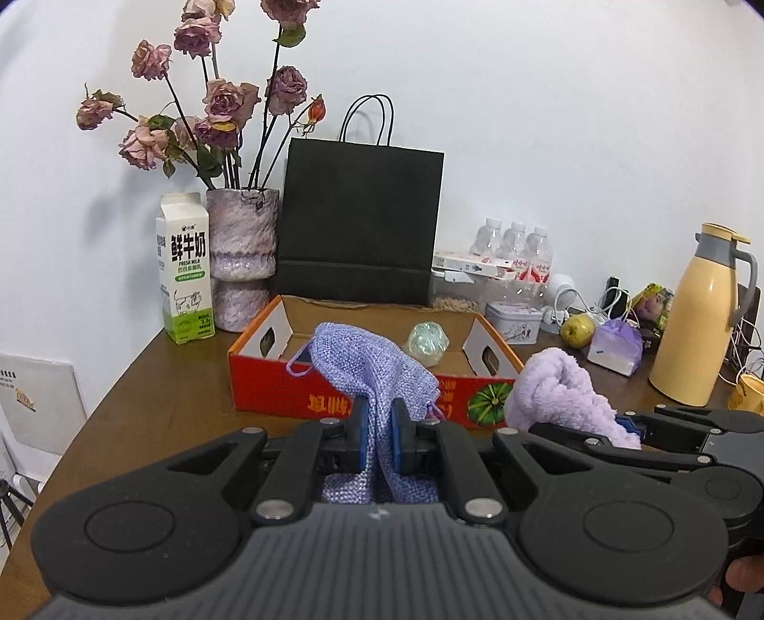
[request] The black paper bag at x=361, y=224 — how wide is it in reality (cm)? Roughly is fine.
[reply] 26 cm wide.
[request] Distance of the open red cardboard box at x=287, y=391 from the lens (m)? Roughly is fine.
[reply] 0.36 m.
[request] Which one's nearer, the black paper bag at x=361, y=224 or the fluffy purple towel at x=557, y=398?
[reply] The fluffy purple towel is closer.
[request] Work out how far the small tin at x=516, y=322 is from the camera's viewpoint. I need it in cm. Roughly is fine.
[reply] About 64 cm from the camera.
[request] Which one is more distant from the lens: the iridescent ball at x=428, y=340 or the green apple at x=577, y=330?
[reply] The green apple lies farther out.
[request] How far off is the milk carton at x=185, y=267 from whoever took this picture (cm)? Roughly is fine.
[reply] I'd estimate 48 cm.
